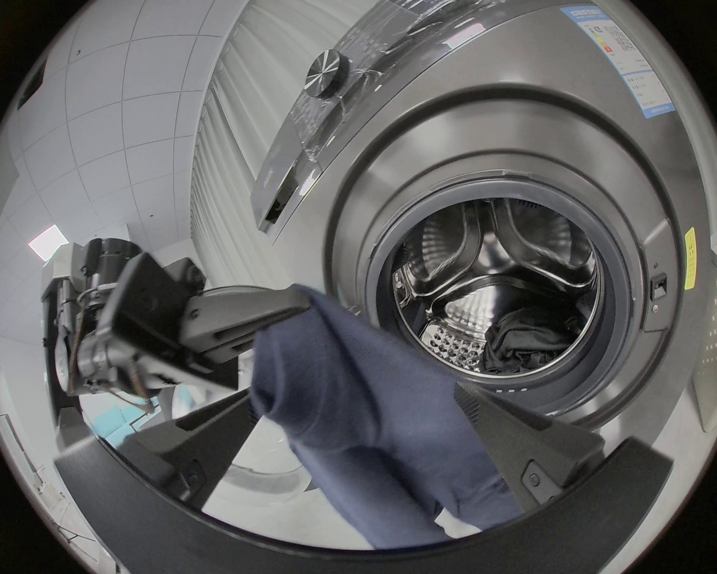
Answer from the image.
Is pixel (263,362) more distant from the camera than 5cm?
yes
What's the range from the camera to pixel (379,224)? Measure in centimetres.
around 21.6cm
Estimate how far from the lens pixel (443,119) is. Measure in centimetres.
around 12.4cm
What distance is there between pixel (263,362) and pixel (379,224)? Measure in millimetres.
around 184mm
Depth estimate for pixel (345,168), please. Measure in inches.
around 7.7in
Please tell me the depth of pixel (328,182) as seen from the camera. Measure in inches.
around 8.5in
